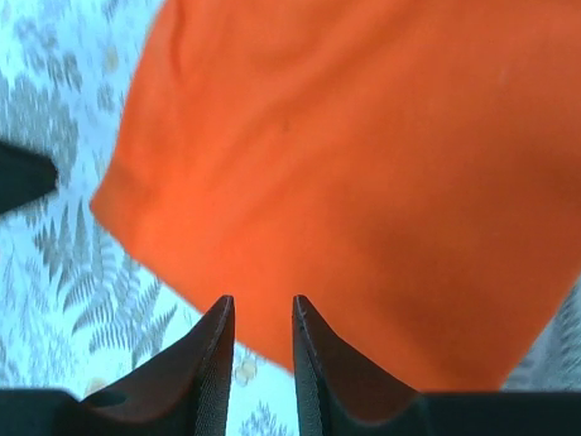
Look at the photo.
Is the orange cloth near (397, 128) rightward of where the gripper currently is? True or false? true
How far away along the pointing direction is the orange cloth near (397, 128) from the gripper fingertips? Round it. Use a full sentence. Counting only the direction the gripper points, the orange cloth near (397, 128) is ahead of the jaw tips by 0.07 m.
